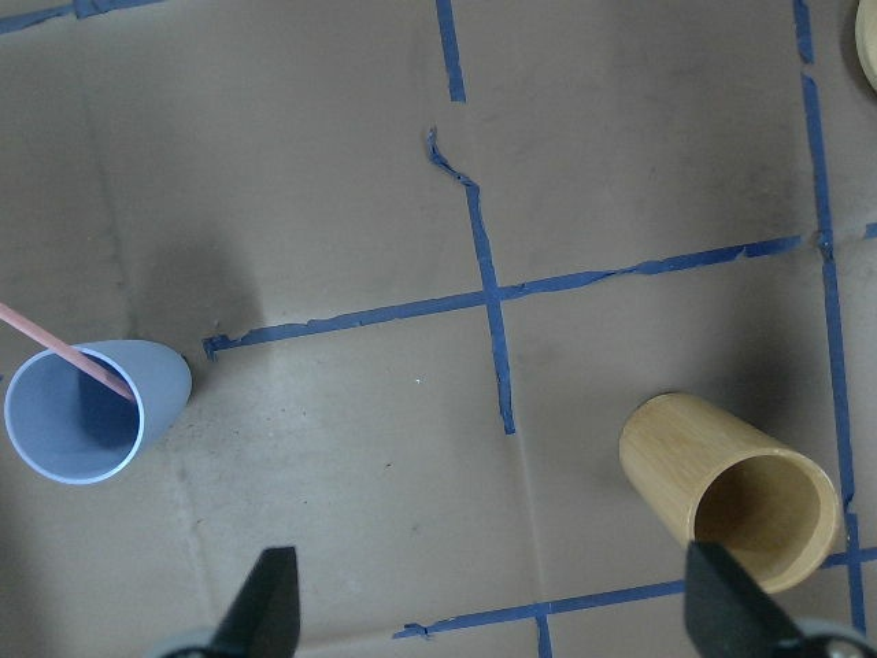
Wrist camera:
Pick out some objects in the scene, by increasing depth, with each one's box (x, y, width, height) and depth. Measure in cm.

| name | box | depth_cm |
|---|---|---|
| beige round object | [619, 393, 221, 199] | 33.2 |
| pink straw | [0, 303, 136, 99] | 33.8 |
| blue plastic cup | [4, 340, 188, 144] | 38.8 |

